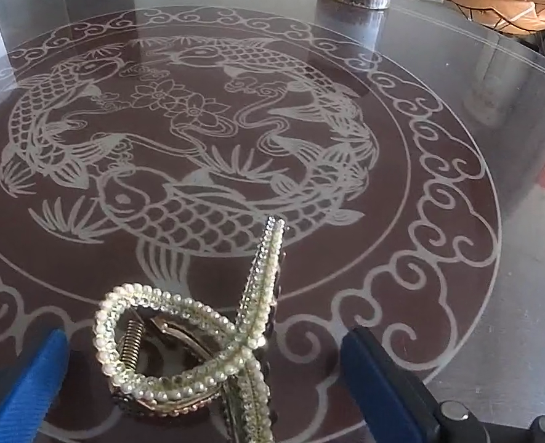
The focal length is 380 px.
* **distance from camera to the point at [265, 288]:** 111 mm
* **range the point at [233, 412] to the point at [342, 153]:** 137 mm
* **farthest of the point at [8, 31] and the point at [342, 153]:** the point at [8, 31]
* **the point at [437, 348] observed depth:** 129 mm
